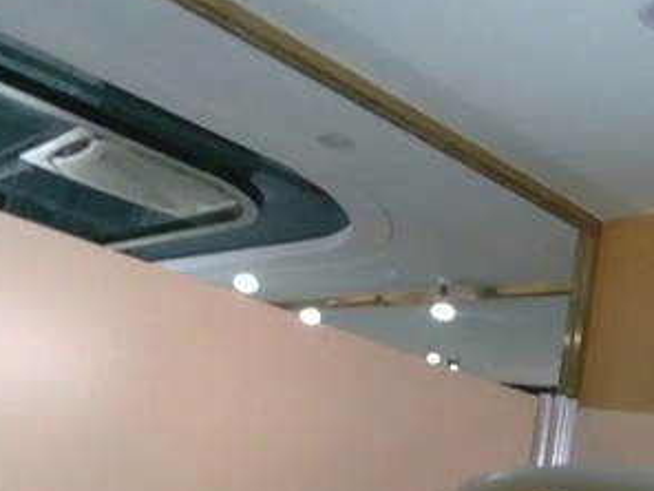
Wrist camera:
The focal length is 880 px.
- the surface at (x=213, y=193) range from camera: 3.94 meters.
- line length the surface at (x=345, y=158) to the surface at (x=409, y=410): 2.49 meters.
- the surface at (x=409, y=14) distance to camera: 2.33 meters.
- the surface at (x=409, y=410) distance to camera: 0.86 meters.
